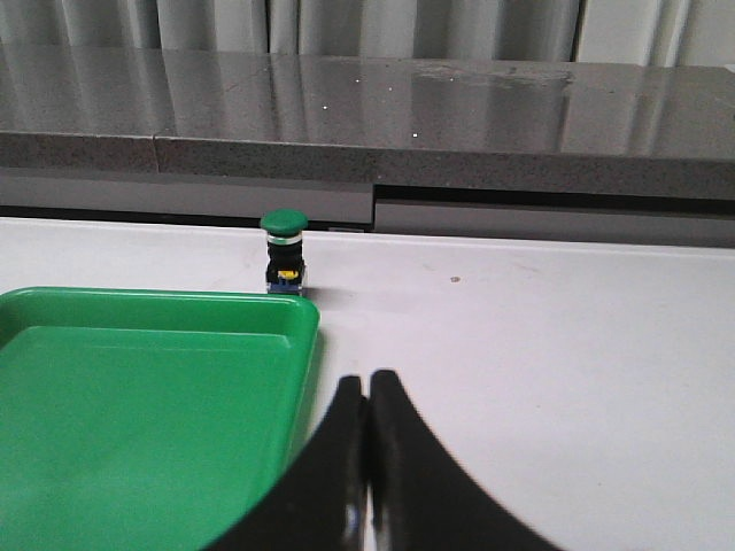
Operator: Work out how far pixel 652,289 is from the camera's viewpoint.
[A] 97cm
[B] 52cm
Robot: B
Operator: How far does the camera sit from pixel 436,233?
[A] 62cm
[B] 122cm
Robot: A
Operator: pixel 21,442 or pixel 376,194 nearer to camera
[A] pixel 21,442
[B] pixel 376,194
Robot: A
Operator: Of the two, pixel 671,416 and pixel 561,333, which is closest to the camera?
[A] pixel 671,416
[B] pixel 561,333
Robot: A
Operator: Looking at this photo, what's the depth of pixel 657,217?
[A] 59cm
[B] 84cm
Robot: A
